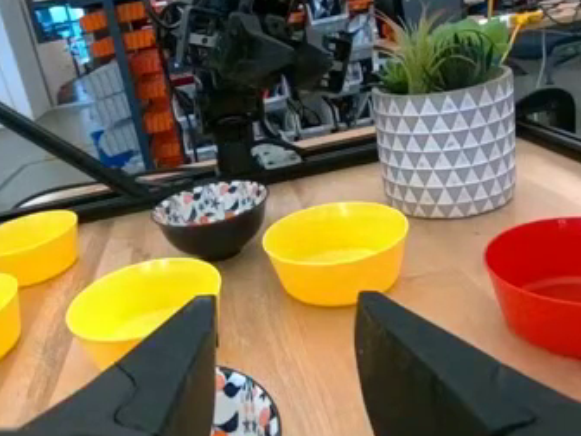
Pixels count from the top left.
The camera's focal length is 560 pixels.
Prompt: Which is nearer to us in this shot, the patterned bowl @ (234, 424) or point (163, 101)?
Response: The patterned bowl @ (234, 424).

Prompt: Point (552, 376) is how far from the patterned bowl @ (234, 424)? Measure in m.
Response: 0.19 metres.

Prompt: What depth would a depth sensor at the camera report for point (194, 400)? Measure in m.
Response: 0.07 metres.

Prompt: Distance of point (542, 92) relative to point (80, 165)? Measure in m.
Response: 0.61 metres.

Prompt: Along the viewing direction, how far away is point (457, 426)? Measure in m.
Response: 0.07 metres.

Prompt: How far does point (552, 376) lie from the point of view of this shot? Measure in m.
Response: 0.34 metres.

